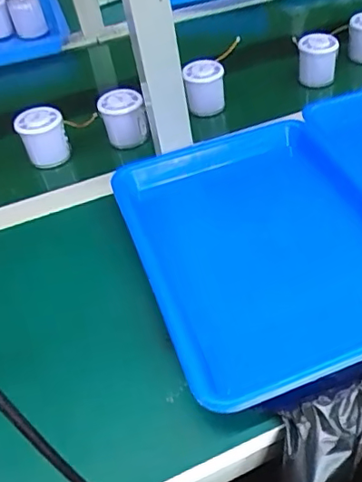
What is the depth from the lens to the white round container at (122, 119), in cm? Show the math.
Edge pixels: (122, 88), (122, 149)
True size parallel to the image plane ≈ 8.0 cm
Size in the image = 149 − 88 = 61 px
Focal length ≈ 520 px
Depth = focal length × true size ÷ size in the image = 520 × 8.0 ÷ 61 = 68.2 cm
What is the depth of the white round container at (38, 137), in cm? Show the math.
Edge pixels: (32, 107), (52, 168)
True size parallel to the image plane ≈ 8.1 cm
Size in the image = √((52 − 32)² + (168 − 107)²) = 64 px
Depth = focal length × true size ÷ size in the image = 520 × 8.1 ÷ 64 = 65.8 cm
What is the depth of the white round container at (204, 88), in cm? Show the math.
Edge pixels: (203, 59), (203, 117)
True size parallel to the image plane ≈ 8.0 cm
Size in the image = 117 − 59 = 58 px
Depth = focal length × true size ÷ size in the image = 520 × 8.0 ÷ 58 = 71.7 cm
